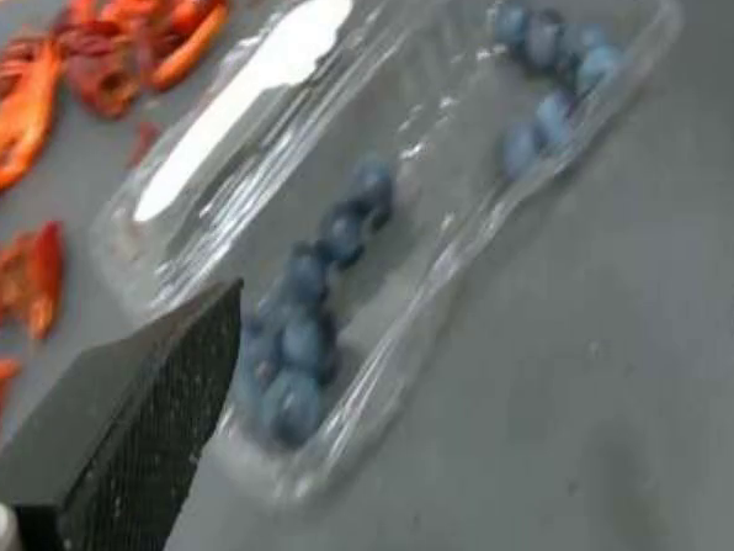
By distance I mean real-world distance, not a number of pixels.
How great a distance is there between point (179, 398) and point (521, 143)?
7.10 inches

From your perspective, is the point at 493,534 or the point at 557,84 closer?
the point at 493,534

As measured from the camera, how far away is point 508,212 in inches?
9.27

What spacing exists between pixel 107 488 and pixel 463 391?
0.470ft

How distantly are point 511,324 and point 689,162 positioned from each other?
0.278 feet

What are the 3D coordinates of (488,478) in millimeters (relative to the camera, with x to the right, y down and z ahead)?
(39, 49, 189)

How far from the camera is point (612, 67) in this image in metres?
0.246

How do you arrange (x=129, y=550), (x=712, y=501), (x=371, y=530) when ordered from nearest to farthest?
(x=129, y=550) < (x=712, y=501) < (x=371, y=530)

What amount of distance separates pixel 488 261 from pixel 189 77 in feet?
0.725

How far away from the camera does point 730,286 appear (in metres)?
0.187

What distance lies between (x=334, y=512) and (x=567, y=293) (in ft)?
0.325

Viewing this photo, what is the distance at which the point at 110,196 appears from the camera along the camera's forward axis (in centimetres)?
33.5

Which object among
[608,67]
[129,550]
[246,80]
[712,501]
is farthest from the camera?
[246,80]

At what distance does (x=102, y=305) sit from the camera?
0.295m

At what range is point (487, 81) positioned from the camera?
276 millimetres

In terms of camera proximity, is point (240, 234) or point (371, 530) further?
point (240, 234)

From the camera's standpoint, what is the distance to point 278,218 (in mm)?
280

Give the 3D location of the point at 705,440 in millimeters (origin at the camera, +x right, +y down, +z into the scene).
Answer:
(102, 37, 169)

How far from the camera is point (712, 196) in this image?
0.674 feet

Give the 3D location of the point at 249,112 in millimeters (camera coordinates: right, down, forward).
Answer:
(-54, -56, 285)

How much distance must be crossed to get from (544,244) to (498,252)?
0.018 metres

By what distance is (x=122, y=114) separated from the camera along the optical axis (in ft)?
1.210
